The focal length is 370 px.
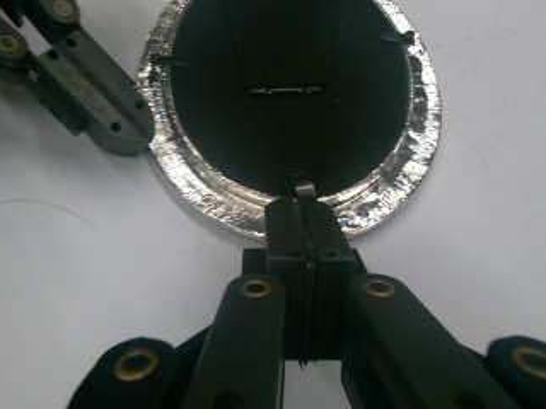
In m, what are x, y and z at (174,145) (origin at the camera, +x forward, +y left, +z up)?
(0.135, 0.036, 0.022)

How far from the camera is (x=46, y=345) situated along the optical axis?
4.11 inches

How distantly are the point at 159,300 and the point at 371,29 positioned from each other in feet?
0.467

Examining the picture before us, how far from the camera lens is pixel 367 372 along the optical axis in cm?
6.3

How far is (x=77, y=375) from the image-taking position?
3.96 inches

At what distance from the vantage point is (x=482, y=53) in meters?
0.175

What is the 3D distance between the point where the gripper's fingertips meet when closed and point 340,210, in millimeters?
22

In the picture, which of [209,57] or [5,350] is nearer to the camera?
[5,350]

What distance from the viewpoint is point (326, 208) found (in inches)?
3.60

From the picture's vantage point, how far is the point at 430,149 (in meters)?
0.139

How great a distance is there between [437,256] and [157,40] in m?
0.141

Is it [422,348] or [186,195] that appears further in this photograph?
[186,195]

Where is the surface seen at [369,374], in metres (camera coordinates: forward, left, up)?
(0.062, -0.016, -0.028)

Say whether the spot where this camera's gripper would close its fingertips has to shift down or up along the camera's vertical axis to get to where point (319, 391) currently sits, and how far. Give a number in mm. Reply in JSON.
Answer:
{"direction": "down", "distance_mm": 44}

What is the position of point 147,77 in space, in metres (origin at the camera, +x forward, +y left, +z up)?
(0.149, 0.051, 0.052)

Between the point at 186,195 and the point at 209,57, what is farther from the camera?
the point at 209,57

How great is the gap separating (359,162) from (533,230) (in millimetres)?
63

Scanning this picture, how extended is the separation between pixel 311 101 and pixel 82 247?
0.321 ft

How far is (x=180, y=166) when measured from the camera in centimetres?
13.2

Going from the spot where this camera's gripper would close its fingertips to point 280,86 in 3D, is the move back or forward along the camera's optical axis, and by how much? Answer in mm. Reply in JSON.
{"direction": "forward", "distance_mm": 34}

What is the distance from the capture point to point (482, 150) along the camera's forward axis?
145 mm

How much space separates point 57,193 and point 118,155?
0.083 feet

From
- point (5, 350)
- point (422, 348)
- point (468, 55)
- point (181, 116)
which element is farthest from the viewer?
point (468, 55)

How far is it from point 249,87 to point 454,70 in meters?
0.095

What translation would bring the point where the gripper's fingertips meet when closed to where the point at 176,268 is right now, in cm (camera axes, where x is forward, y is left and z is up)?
(0.5, 3.7, -1.4)

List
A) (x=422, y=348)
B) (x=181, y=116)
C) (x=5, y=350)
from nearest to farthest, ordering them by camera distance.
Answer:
(x=422, y=348) < (x=5, y=350) < (x=181, y=116)

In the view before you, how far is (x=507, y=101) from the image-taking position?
15.9cm
